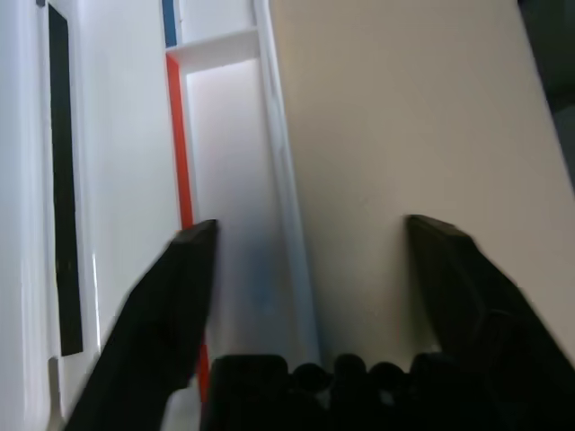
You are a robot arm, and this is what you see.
Does the surface at <318, 130> lie farther from the camera than the surface at <503, 386>? (yes/no)
Answer: Yes.
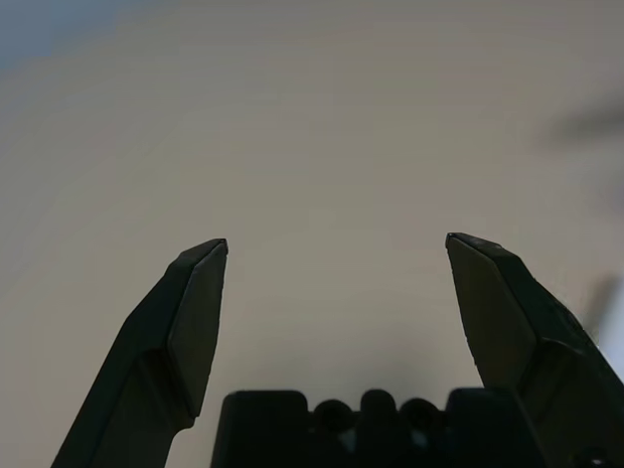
Does the surface at <94, 313> lie farther from the camera than the surface at <407, 415>? (yes/no)
Answer: Yes.
